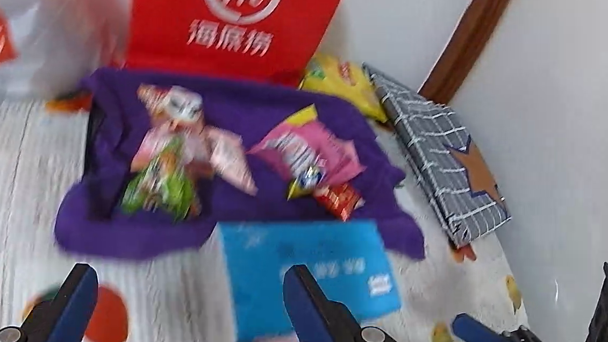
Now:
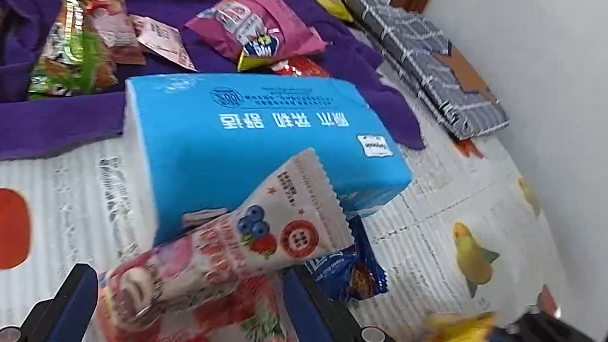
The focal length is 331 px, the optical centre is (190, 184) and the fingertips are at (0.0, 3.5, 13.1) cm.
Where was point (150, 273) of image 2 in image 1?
out of view
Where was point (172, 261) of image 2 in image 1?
out of view
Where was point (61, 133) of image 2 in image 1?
[155, 251]
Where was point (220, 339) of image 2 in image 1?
out of view
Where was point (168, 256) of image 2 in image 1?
out of view
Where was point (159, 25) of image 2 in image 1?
[228, 143]
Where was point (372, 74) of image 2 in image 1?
[393, 197]
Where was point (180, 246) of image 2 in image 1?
out of view
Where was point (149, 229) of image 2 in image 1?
[224, 338]
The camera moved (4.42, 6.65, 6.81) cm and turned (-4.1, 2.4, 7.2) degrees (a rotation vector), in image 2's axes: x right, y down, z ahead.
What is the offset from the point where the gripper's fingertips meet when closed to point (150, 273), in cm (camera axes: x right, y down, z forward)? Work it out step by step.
Match in image 1: out of view, so can't triangulate
Depth by eye ≈ 12.6 cm
Right of the camera = (x - centre x) * depth / focal length = (150 - 190) * 12.6 / 331 = -1.5 cm
Down from the camera = (y - centre y) * depth / focal length = (273 - 184) * 12.6 / 331 = 3.4 cm
From the fingertips = (right, down, depth) - fingertips = (-1.5, 3.4, 12.6) - (0.0, 3.5, 13.1) = (-1.5, -0.1, -0.5) cm
Would the fingertips close on that exact spot? yes
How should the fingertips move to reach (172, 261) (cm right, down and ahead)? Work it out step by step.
Match in image 1: out of view, so can't triangulate
Depth by eye ≈ 12.3 cm
Right of the camera = (x - centre x) * depth / focal length = (172 - 190) * 12.3 / 331 = -0.7 cm
Down from the camera = (y - centre y) * depth / focal length = (261 - 184) * 12.3 / 331 = 2.9 cm
From the fingertips = (right, down, depth) - fingertips = (-0.7, 2.9, 12.3) - (0.0, 3.5, 13.1) = (-0.7, -0.6, -0.8) cm
Would the fingertips close on that exact spot? yes
